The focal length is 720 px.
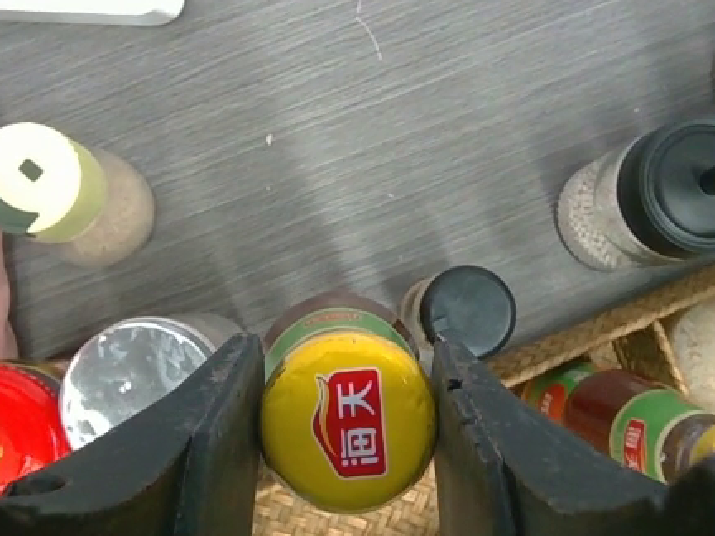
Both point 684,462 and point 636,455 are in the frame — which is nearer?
point 684,462

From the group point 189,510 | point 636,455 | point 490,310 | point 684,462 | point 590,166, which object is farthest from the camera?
point 590,166

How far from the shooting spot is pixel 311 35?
413 millimetres

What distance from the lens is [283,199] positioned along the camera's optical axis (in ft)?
1.33

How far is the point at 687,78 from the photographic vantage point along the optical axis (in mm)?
423

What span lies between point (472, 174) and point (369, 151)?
61 mm

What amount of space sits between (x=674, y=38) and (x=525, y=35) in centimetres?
9.1

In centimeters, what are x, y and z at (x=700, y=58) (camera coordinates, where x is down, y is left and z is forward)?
(-12.5, -20.5, 42.4)

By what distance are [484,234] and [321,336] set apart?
293mm

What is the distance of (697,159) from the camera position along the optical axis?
307mm

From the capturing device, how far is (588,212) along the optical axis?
0.38m

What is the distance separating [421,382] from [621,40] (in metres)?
0.36

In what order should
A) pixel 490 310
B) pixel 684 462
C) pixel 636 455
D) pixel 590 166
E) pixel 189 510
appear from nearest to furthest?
pixel 189 510
pixel 684 462
pixel 636 455
pixel 490 310
pixel 590 166

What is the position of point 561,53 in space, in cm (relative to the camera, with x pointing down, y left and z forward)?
(-12.7, -12.1, 42.0)

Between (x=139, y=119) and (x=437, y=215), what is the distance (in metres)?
0.18

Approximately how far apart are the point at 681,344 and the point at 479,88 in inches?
7.10

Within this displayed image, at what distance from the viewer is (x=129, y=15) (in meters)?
0.39

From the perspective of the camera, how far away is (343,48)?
1.357ft

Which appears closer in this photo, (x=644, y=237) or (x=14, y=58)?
(x=644, y=237)

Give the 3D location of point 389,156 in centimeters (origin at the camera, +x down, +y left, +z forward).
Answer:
(-6.4, -1.9, 41.1)

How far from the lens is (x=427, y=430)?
0.13 meters

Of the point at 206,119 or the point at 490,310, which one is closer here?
the point at 490,310

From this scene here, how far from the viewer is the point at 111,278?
0.40 m
